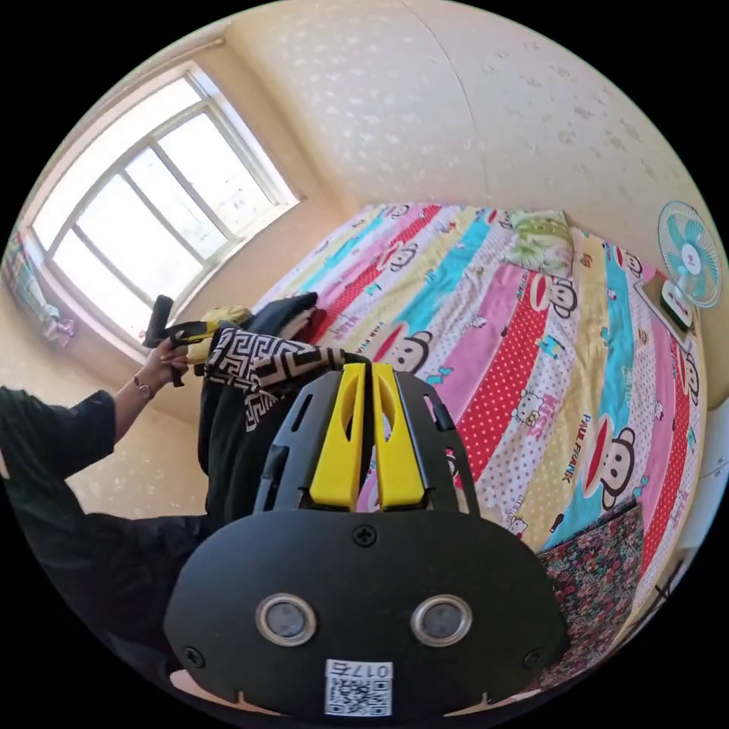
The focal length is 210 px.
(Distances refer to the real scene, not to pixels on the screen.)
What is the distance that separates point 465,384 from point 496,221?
83.4cm

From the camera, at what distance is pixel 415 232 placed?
0.91 m

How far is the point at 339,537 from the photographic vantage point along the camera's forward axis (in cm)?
4.4

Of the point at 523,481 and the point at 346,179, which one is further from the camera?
the point at 346,179

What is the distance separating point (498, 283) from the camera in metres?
0.62

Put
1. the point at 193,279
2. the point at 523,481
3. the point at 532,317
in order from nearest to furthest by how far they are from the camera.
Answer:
1. the point at 523,481
2. the point at 532,317
3. the point at 193,279

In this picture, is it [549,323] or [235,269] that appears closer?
[549,323]

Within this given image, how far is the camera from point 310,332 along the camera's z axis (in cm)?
86.5

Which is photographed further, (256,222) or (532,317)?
(256,222)

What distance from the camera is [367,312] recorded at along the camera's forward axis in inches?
30.97

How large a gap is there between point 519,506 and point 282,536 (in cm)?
54.4

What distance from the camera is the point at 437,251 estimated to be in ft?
2.60

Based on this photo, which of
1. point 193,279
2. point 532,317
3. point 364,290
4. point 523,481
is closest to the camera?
point 523,481

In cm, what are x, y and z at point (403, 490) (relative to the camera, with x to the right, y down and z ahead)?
(1.4, 3.8, 6.1)

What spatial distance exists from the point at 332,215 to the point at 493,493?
197.0 cm

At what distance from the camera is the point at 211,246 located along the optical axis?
3.982 ft

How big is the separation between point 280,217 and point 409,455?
1753 millimetres

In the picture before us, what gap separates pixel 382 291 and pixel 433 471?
82.5 cm

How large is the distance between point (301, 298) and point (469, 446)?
2.639 ft

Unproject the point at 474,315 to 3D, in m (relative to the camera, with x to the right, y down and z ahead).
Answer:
(0.364, -0.178, 0.613)

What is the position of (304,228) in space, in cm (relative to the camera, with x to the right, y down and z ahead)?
(-43.0, -110.5, 140.8)

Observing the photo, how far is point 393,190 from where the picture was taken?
1055 mm

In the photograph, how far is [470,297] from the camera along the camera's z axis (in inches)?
25.44
